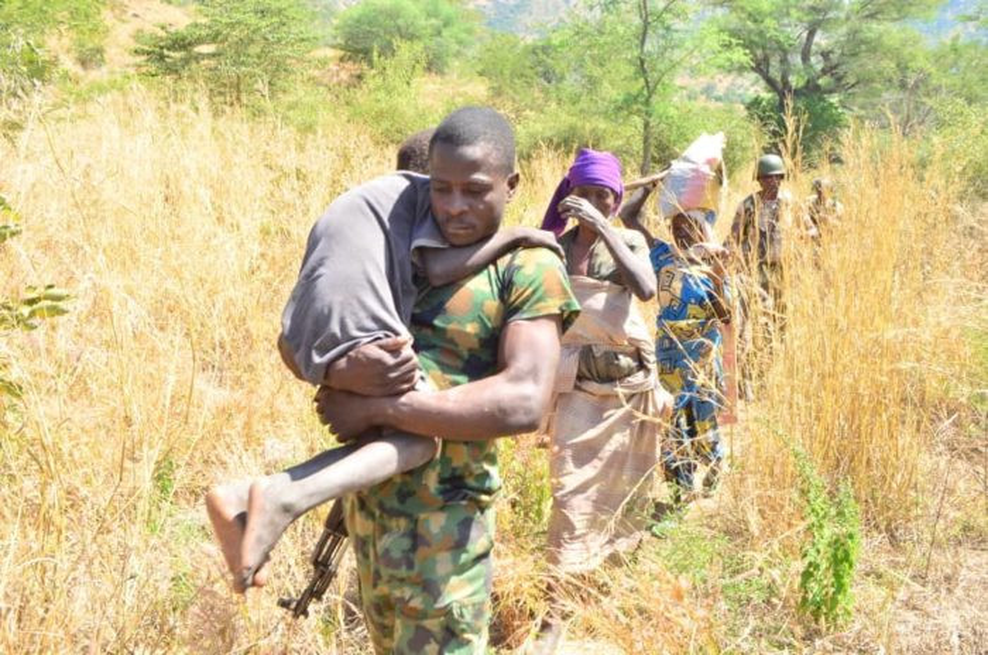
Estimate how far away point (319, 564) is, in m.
1.67
